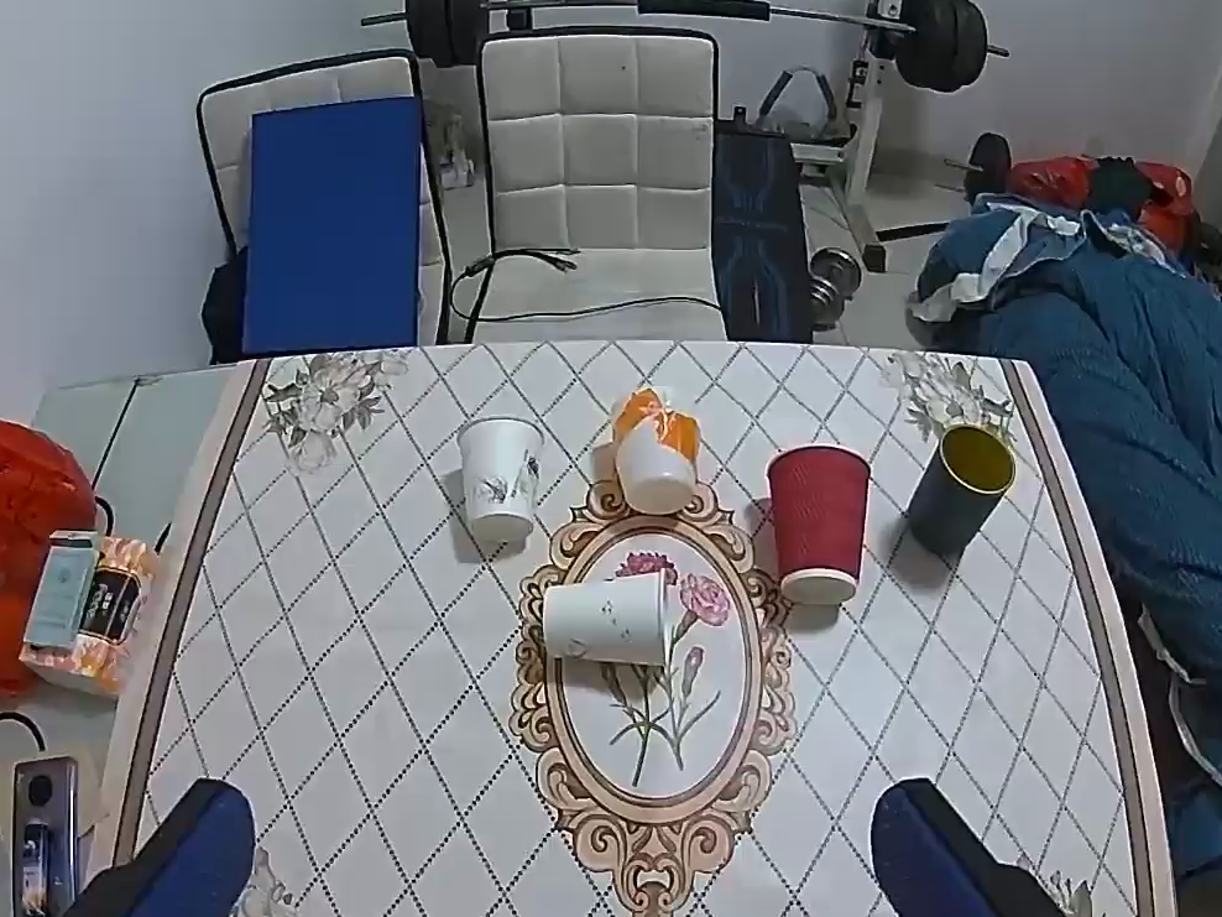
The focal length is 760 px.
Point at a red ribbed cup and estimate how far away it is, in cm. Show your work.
Location: (816, 524)
Edges: (807, 606), (821, 445)
Size in pixels = √((821 − 807)² + (606 − 445)²) = 162 px
Real size ≈ 13.0 cm
Depth = focal length × real size / size in pixels = 760 × 13.0 / 162 = 61.0 cm
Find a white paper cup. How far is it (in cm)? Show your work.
Location: (606, 623)
Edges: (542, 621), (672, 621)
Size in pixels = 672 − 542 = 130 px
Real size ≈ 9.5 cm
Depth = focal length × real size / size in pixels = 760 × 9.5 / 130 = 55.5 cm
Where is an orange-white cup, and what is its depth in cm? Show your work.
Location: (656, 449)
Edges: (656, 390), (656, 515)
Size in pixels = 515 − 390 = 125 px
Real size ≈ 10.6 cm
Depth = focal length × real size / size in pixels = 760 × 10.6 / 125 = 64.4 cm
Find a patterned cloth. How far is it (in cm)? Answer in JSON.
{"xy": [431, 899], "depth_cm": 50.5}
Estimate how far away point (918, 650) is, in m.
0.58
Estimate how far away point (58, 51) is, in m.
0.68
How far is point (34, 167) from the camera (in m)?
0.71
